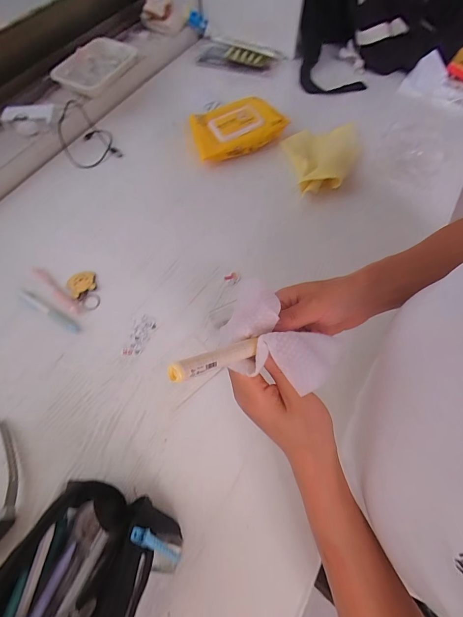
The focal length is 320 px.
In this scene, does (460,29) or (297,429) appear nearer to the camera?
(297,429)

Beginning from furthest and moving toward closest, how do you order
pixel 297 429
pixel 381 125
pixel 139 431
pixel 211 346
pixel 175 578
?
pixel 381 125 > pixel 211 346 > pixel 139 431 > pixel 175 578 > pixel 297 429

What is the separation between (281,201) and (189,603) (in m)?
0.59

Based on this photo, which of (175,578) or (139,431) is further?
(139,431)

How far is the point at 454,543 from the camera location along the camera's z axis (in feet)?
0.54

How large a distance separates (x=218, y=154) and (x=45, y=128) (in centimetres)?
32.5

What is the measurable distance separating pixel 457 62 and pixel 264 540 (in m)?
0.98

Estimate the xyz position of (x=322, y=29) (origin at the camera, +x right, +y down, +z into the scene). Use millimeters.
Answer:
(208, -640, 724)

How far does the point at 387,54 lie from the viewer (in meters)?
0.71

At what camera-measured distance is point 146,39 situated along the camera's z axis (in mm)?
796

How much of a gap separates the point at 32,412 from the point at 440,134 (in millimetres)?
853

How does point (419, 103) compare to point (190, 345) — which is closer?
point (190, 345)

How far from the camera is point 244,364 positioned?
0.714 ft

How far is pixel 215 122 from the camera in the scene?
1.968ft

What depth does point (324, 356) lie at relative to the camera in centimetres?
22.7

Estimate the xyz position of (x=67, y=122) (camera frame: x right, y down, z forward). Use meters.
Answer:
(-0.318, -0.360, 0.610)

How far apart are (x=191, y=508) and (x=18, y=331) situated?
0.33m

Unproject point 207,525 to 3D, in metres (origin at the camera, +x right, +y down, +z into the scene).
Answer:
(-0.026, 0.233, 0.338)

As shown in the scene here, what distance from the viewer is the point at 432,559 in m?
0.18

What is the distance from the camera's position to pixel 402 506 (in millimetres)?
206

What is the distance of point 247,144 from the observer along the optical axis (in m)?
0.59

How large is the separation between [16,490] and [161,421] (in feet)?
0.55

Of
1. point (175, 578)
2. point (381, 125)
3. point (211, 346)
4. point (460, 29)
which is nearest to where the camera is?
point (175, 578)
